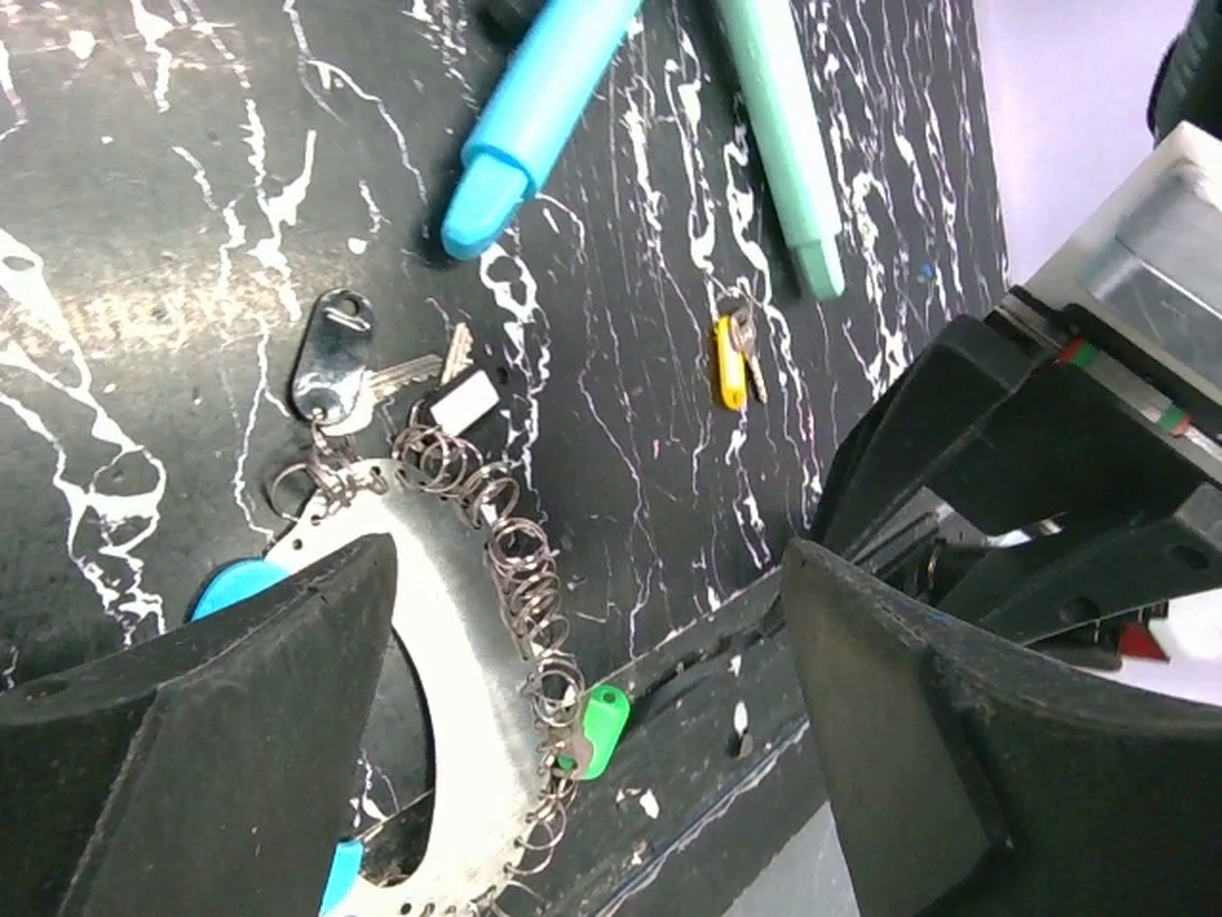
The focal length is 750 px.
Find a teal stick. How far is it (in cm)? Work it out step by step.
Pixel: (760, 33)
Edges: (762, 152), (819, 137)
Span in the image = √((819 - 762)² + (152 - 137)²) = 59 px
Real span ≈ 3.1 cm
Distance from the camera = focal length × real span / span in the image = 750 × 3.1 / 59 = 39.4 cm
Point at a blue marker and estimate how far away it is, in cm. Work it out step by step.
Pixel: (516, 144)
Edges: (493, 98), (566, 138)
Span in the image = √((566 - 493)² + (138 - 98)²) = 83 px
Real span ≈ 3.1 cm
Distance from the camera = focal length × real span / span in the image = 750 × 3.1 / 83 = 28.0 cm
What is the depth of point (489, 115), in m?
0.28
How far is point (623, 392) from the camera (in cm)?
34.4
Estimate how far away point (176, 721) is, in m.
0.07
